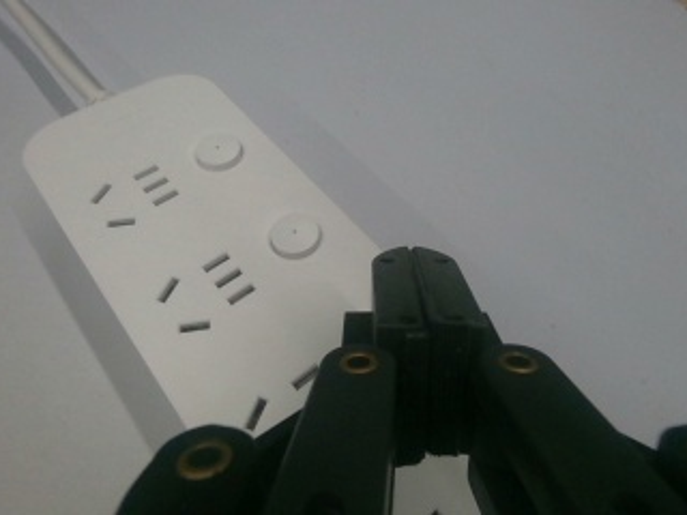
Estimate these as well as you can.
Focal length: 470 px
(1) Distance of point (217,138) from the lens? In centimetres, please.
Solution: 15.4 centimetres.
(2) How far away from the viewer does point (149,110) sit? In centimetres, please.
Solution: 16.2 centimetres.
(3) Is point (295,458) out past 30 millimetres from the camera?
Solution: Yes.
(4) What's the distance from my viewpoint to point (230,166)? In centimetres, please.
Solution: 14.9 centimetres.
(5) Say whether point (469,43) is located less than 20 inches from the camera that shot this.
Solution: Yes.
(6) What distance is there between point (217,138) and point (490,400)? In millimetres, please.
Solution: 123 millimetres.
